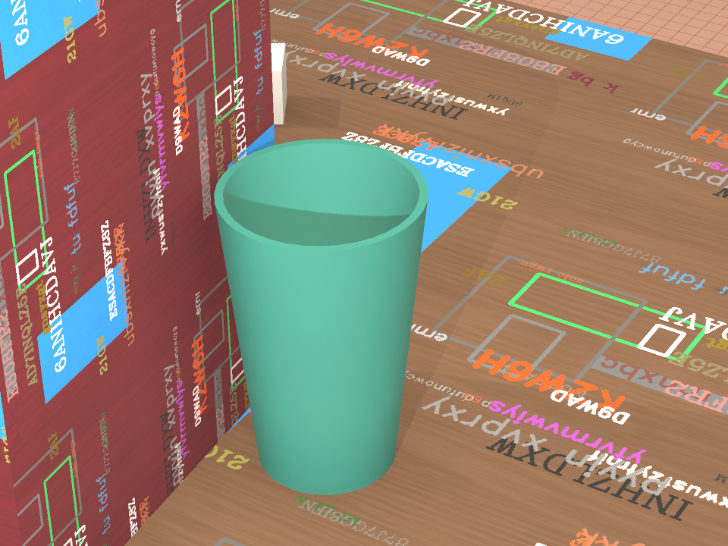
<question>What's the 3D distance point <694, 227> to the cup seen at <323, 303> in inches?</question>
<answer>Just about 10.2 inches.</answer>
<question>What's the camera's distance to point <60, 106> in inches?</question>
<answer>About 22.3 inches from the camera.</answer>
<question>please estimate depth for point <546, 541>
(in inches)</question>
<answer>It's roughly 26.6 inches from the lens.</answer>
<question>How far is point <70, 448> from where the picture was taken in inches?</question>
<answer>It's roughly 24.5 inches from the lens.</answer>
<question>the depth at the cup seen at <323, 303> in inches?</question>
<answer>Close to 25.2 inches.</answer>
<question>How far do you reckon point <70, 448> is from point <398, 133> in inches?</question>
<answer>It's about 13.1 inches.</answer>
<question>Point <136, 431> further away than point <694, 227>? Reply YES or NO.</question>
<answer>NO</answer>
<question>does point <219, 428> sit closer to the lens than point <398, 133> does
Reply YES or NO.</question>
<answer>YES</answer>
